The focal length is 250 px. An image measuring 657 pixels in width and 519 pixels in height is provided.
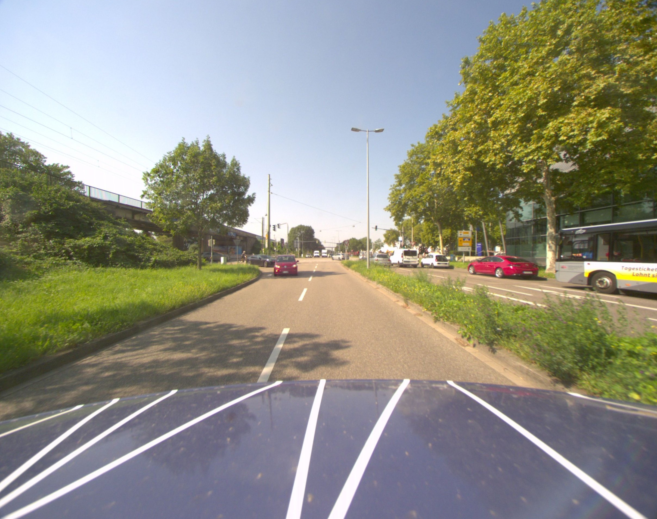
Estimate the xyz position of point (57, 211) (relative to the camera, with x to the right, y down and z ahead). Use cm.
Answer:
(-1427, -250, 1268)

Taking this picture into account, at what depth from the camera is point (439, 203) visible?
33683 mm

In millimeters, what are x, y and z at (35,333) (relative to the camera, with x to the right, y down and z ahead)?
(-5337, 1343, 4410)

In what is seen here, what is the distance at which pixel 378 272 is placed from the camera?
14.2 meters

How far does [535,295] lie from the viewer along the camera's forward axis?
9.59m

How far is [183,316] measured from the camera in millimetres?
6562

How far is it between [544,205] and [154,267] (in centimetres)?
2859

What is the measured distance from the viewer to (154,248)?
54.5 ft

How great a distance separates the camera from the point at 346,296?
9.41 meters

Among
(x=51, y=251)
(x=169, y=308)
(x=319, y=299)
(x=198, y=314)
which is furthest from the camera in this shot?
(x=51, y=251)

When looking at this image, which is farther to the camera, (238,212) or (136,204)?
(136,204)

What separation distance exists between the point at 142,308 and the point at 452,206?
109ft

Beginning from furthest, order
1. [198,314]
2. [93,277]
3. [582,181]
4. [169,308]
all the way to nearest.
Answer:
[582,181] → [93,277] → [198,314] → [169,308]

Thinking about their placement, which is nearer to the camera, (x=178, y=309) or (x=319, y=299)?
(x=178, y=309)

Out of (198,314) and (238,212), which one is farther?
(238,212)

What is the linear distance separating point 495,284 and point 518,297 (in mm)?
4196

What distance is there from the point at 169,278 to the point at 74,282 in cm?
357

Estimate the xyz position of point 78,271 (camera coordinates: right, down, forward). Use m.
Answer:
(-10.86, 0.51, 10.52)

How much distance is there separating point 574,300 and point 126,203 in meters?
35.5

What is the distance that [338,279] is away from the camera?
1480 cm

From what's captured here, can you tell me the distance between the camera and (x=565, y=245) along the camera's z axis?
1134 centimetres

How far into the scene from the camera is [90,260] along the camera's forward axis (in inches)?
484

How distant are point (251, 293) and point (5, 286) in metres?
7.29
